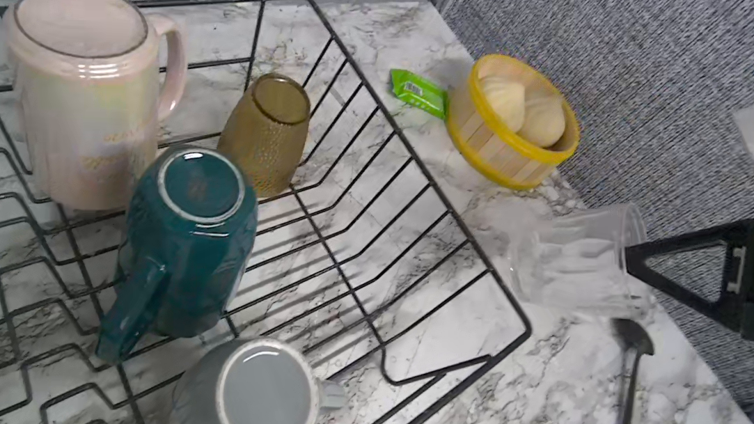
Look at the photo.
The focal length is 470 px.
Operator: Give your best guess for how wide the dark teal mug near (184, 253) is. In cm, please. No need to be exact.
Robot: It measures about 7 cm.
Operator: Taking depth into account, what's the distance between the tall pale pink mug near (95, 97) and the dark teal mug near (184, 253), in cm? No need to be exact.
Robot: approx 10 cm
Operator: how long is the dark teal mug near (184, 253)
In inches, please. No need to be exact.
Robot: Probably 5 in.
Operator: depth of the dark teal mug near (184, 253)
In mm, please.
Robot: About 250 mm from the camera.
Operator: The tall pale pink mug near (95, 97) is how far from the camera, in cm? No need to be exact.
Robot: About 27 cm from the camera.
